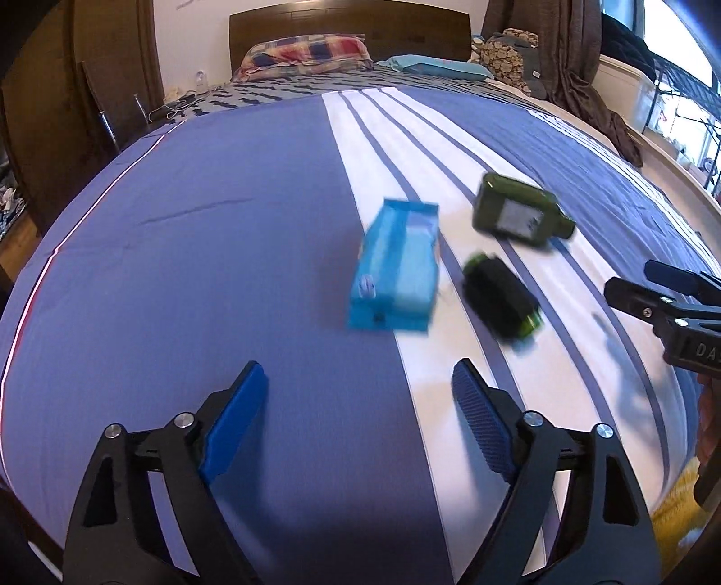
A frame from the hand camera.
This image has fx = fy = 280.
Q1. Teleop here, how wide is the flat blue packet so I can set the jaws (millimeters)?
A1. I'd estimate 42 millimeters.

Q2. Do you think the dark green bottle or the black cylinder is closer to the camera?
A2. It's the black cylinder.

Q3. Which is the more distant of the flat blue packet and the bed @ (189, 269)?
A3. The bed is deeper.

